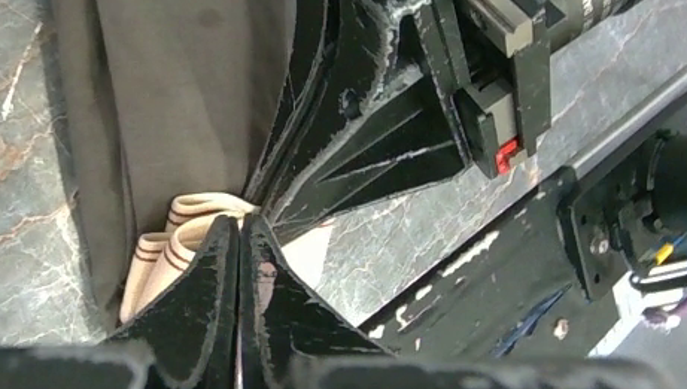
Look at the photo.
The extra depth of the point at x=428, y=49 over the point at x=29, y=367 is one hundred twenty-seven millimetres.
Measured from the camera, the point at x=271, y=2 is two hundred thirty-six millimetres away.
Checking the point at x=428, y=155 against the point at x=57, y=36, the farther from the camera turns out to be the point at x=428, y=155.
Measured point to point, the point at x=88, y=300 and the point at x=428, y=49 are one hundred forty-three millimetres apart.
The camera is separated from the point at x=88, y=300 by two hundred seventeen millimetres.
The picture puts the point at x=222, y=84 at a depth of two hundred twenty-five millimetres.
